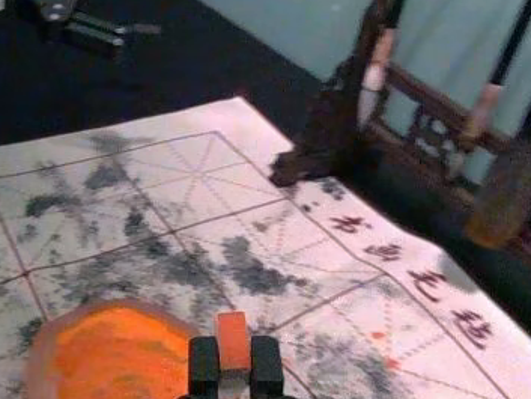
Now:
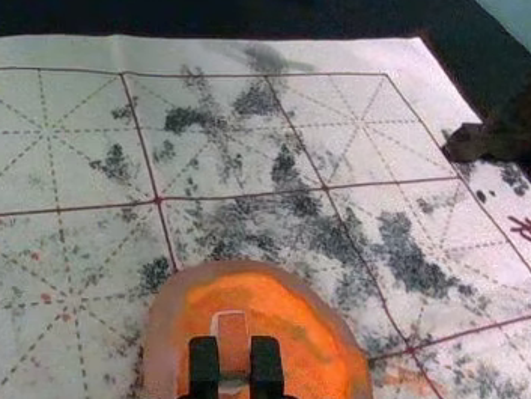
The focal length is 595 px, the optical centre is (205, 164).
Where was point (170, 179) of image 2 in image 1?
[35, 254]
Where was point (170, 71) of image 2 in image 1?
[25, 168]
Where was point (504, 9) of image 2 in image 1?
[307, 60]
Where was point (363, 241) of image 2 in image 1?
[210, 265]
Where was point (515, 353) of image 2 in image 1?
[343, 318]
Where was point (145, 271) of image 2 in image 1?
[21, 333]
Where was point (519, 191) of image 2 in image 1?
[338, 197]
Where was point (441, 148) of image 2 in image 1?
[268, 178]
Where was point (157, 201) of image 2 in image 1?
[25, 274]
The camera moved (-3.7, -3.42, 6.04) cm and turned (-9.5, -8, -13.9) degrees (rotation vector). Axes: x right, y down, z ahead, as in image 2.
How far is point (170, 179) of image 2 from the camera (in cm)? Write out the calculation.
Same point in image 1: (35, 254)
Lens distortion: small
Corrected for the turn = (35, 254) rotated by (9.5, 8, 13.9) degrees = (118, 122)
Shift in y = 122 - 179 = -57 px
Pixels from centre = 122 - 164 = -42 px
Depth = (focal length · move down - pixels from centre · move ahead) / shift = (595 · (-3.42) - (-42) · 6.04) / (-57) = (-2034.9 - (-253.68)) / (-57) = -1781.22 / (-57) = 31.2 cm
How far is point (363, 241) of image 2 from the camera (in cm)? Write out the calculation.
Same point in image 1: (210, 265)
Lens distortion: small
Corrected for the turn = (210, 265) rotated by (9.5, 8, 13.9) degrees = (280, 175)
Shift in x = 280 - 363 = -83 px
Pixels from centre = 280 - 205 = 75 px
Depth = (focal length · move right - pixels from centre · move ahead) / shift = (595 · (-3.7) - 75 · 6.04) / (-83) = (-2201.5 - 453) / (-83) = -2654.5 / (-83) = 32.0 cm
